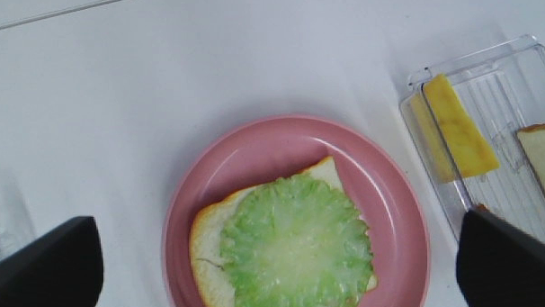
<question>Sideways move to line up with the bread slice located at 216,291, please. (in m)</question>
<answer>0.044 metres to the left.</answer>
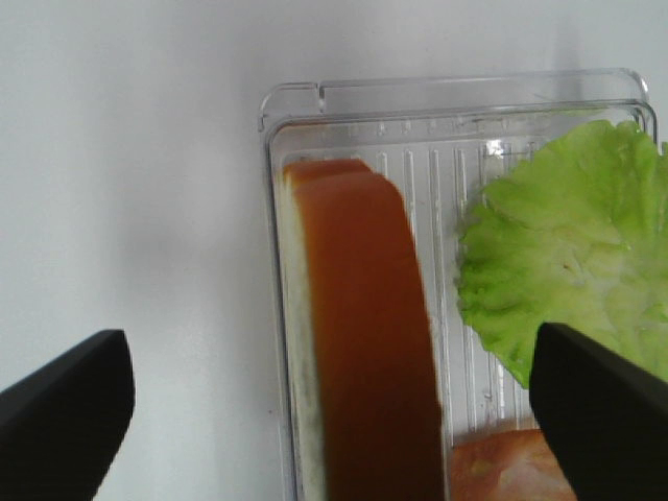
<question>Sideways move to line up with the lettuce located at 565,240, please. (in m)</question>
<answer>0.093 metres to the right.</answer>
